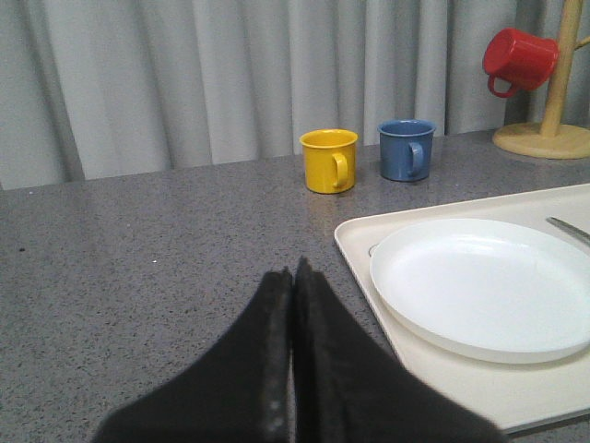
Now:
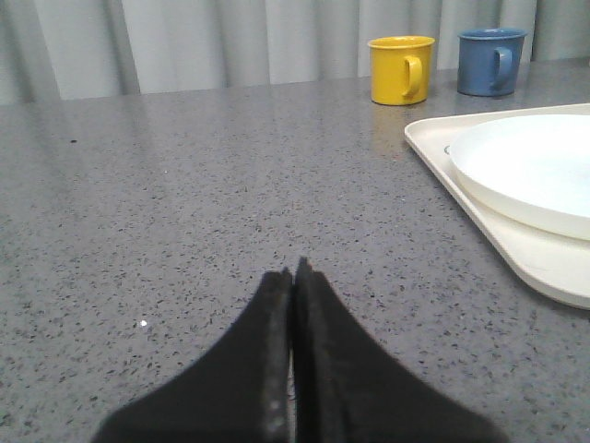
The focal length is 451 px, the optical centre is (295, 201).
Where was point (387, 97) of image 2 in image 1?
[320, 187]
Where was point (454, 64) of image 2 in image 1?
[378, 139]
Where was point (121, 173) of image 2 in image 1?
[72, 290]
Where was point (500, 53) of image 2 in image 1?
[413, 149]
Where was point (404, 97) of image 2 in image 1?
[334, 187]
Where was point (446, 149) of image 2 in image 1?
[370, 251]
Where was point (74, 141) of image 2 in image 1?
[21, 247]
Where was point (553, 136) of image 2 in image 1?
[456, 238]
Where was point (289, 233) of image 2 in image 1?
hidden
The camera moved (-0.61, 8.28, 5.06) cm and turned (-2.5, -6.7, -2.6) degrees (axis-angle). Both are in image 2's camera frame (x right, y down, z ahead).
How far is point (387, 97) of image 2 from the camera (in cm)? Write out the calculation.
In image 1: (320, 187)
Lens distortion: small
Corrected for the turn = (320, 187) rotated by (2.5, 6.7, 2.6) degrees = (375, 169)
Parallax in y = 169 - 97 = 72 px
Pixels from centre = 169 - 201 = -32 px
Depth = (focal length × move down - pixels from centre × move ahead) / parallax = (451 × 8.28 - (-32) × 5.06) / 72 = (3734.28 - (-161.92)) / 72 = 3896.2 / 72 = 54.1 cm
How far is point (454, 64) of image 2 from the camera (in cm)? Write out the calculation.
In image 1: (378, 139)
Lens distortion: small
Corrected for the turn = (378, 139) rotated by (2.5, 6.7, 2.6) degrees = (438, 122)
Parallax in y = 122 - 64 = 58 px
Pixels from centre = 122 - 201 = -79 px
Depth = (focal length × move down - pixels from centre × move ahead) / parallax = (451 × 8.28 - (-79) × 5.06) / 58 = (3734.28 - (-399.74)) / 58 = 4134.02 / 58 = 71.3 cm
